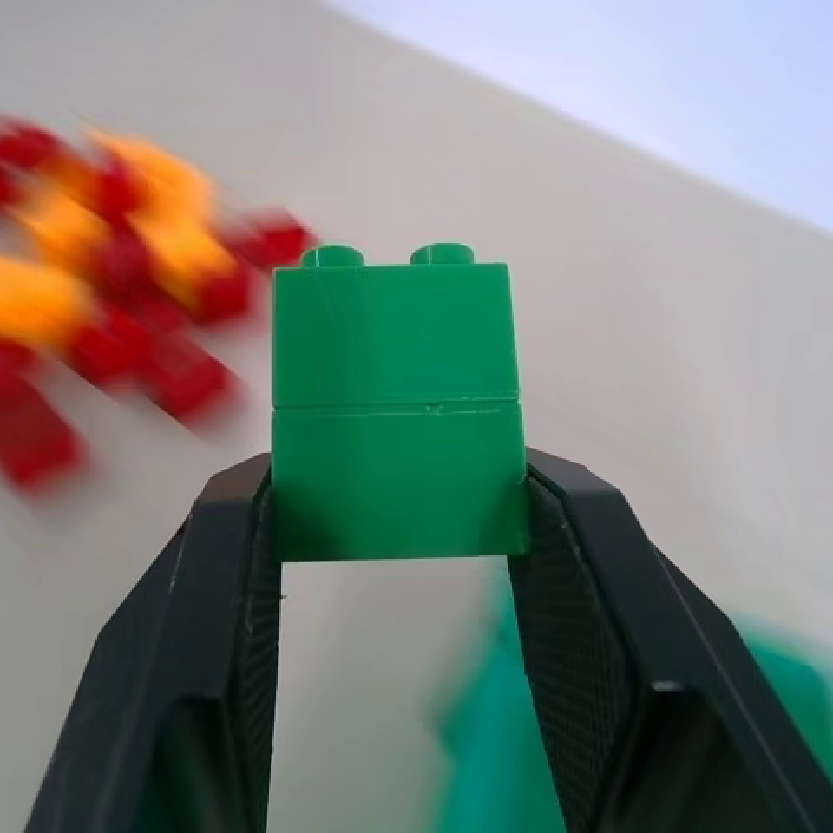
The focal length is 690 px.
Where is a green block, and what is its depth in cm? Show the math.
Position in the image: (396, 415)
Endpoints: (273, 485), (523, 478)
Apparent span = sqrt((523 - 273)**2 + (485 - 478)**2) = 250 px
Real span ~ 3.2 cm
Distance from the camera = focal length * real span / apparent span = 690 * 3.2 / 250 = 8.8 cm
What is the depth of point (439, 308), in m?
0.092
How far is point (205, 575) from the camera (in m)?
0.066
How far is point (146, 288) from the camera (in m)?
0.352
